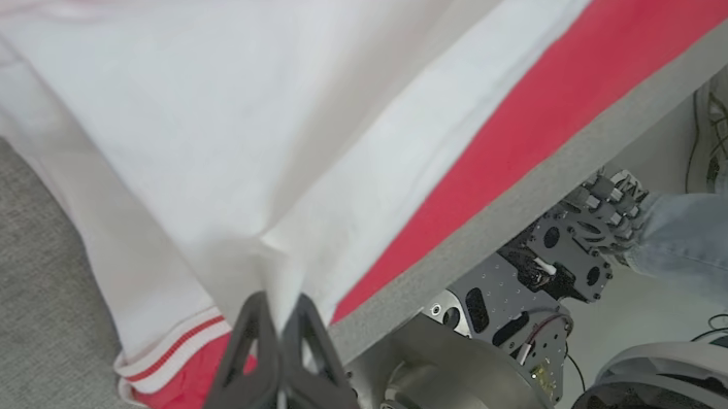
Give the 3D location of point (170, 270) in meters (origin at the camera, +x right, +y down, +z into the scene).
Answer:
(-0.061, 0.021, 0.153)

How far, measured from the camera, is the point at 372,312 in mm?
235

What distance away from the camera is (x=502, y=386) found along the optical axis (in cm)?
53.8

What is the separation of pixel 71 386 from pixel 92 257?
0.047 meters

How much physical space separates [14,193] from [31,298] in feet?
0.104

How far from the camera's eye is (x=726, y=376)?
1.220 feet

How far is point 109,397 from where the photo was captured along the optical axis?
0.157 meters

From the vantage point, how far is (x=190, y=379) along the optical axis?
170 mm

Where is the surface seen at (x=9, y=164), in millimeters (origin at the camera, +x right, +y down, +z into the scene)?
(-94, -12, 125)

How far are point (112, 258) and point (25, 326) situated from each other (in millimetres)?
33

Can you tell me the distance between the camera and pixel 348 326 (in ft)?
0.748

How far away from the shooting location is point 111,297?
14.6cm

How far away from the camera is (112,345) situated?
0.506 feet

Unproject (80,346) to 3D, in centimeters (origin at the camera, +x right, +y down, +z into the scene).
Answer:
(-9.0, 4.5, 14.7)

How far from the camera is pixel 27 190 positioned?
0.129 m

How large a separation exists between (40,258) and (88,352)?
0.036 metres
